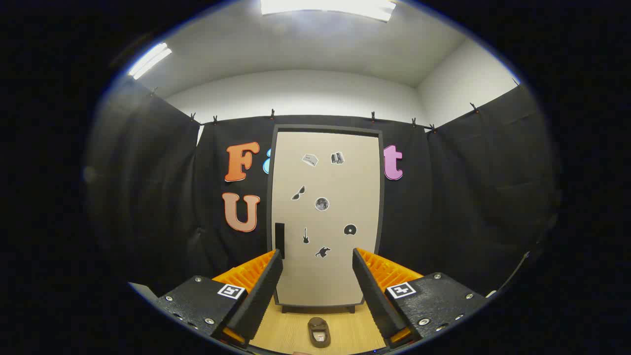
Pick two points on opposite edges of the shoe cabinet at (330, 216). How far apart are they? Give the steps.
Actual span ≈ 35.3 cm
Endpoints: (270, 213), (381, 220)
Span in the image = √((381 − 270)² + (220 − 213)²) = 111 px
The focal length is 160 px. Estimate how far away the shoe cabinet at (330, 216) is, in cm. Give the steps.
Depth = focal length × actual span ÷ span in the image = 160 × 35.3 ÷ 111 = 50.9 cm
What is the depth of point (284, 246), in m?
0.474
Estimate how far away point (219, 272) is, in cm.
88.3
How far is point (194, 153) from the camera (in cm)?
99.8
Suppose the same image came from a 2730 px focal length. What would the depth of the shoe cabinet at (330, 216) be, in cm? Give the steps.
Depth = focal length × actual span ÷ span in the image = 2730 × 35.3 ÷ 111 = 868.2 cm
